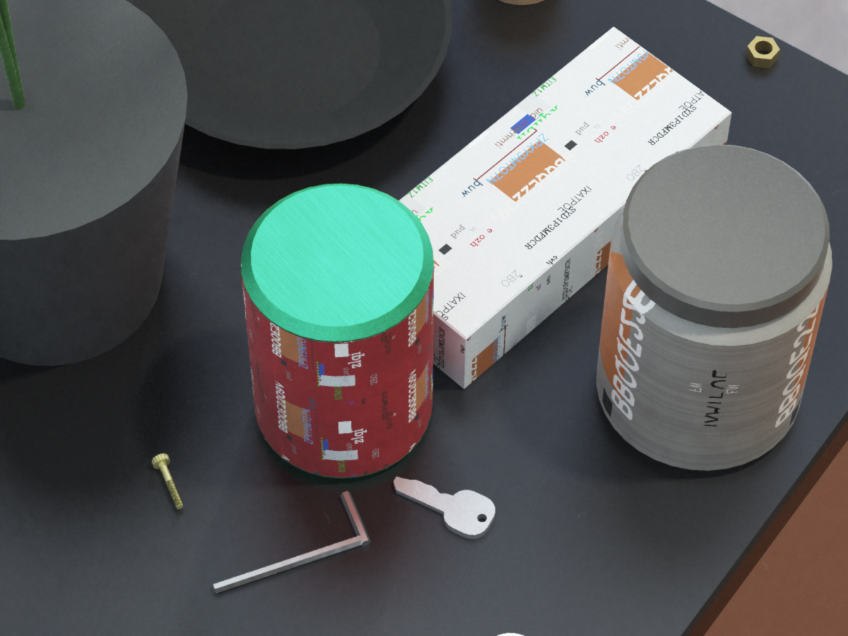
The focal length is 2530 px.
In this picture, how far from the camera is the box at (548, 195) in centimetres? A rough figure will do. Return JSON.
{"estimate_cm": 107}
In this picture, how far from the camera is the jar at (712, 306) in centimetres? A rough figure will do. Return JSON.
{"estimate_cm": 94}
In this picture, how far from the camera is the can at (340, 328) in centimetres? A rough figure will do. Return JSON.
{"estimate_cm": 95}
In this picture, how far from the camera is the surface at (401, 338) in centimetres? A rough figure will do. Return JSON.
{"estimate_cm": 96}
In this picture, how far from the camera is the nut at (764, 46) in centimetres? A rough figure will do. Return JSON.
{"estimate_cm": 116}
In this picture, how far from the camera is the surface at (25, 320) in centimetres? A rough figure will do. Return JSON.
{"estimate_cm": 103}
